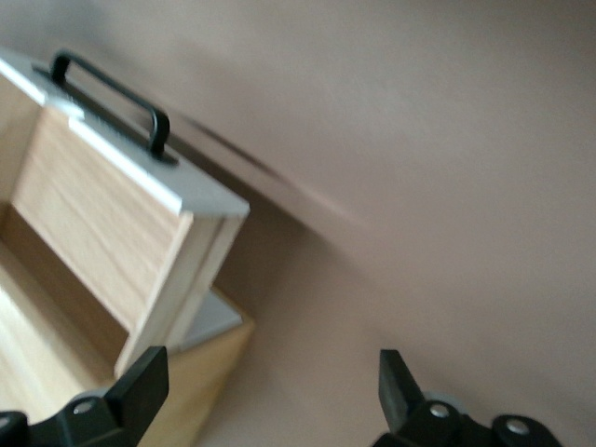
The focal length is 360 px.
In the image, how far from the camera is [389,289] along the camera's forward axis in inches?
14.04

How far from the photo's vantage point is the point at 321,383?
39.7cm

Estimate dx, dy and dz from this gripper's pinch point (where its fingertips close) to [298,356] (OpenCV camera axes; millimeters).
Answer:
(9, 89, 245)

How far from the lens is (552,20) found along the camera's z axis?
0.933 feet

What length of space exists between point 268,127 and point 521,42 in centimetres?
25.0

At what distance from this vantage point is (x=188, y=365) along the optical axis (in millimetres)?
347

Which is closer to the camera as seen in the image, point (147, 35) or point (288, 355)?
point (288, 355)

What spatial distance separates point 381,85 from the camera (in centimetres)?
34.8

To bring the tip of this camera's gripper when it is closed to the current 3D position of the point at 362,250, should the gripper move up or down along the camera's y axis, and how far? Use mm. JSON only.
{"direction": "up", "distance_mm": 34}

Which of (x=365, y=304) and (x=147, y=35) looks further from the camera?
(x=147, y=35)

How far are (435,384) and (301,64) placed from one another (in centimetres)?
35.2

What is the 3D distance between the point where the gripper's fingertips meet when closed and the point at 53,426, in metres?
0.086

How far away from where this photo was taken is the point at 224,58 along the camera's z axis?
1.420 feet

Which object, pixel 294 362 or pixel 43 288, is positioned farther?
pixel 294 362

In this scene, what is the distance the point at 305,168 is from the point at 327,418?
0.277m

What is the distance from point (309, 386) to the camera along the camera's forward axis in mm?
404

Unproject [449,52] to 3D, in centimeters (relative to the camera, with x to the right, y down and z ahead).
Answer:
(13.3, -15.4, 32.0)

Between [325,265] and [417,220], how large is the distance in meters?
0.107

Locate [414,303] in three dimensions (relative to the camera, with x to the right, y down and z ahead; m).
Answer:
(0.110, 0.075, 0.346)

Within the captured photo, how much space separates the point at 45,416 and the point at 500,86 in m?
0.463

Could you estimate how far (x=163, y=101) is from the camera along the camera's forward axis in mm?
483

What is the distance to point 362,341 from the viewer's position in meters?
0.373

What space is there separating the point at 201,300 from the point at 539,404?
30.4cm

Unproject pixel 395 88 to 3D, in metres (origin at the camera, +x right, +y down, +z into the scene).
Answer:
(0.091, -0.130, 0.342)

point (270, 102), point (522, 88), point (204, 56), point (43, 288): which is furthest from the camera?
point (204, 56)

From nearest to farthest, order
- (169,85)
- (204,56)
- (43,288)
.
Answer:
1. (43,288)
2. (204,56)
3. (169,85)

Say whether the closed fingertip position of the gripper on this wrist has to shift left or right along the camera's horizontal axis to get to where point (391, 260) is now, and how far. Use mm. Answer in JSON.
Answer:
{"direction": "right", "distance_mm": 100}
